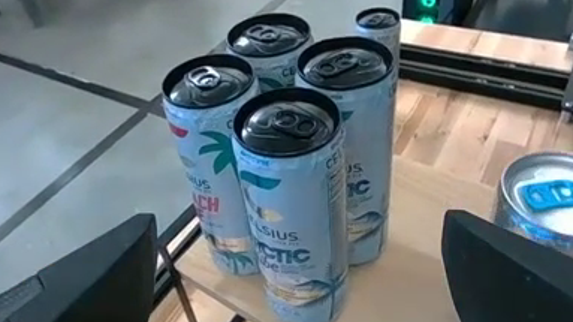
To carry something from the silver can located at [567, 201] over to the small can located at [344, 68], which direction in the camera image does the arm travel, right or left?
Left
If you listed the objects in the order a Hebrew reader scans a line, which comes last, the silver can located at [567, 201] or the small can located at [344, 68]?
The small can
